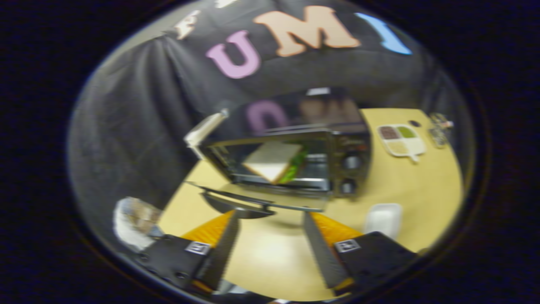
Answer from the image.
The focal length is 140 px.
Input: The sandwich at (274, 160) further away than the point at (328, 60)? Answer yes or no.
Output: no
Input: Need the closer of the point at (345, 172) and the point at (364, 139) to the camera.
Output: the point at (364, 139)
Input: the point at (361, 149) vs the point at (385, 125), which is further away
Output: the point at (385, 125)
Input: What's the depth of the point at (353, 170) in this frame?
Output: roughly 16.2cm
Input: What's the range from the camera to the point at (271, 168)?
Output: roughly 25.5cm
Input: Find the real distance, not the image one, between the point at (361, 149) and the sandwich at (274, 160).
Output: roughly 16.3cm
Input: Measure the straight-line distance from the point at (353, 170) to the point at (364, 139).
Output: roughly 5.1cm
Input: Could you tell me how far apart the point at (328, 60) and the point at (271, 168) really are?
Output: roughly 52.3cm
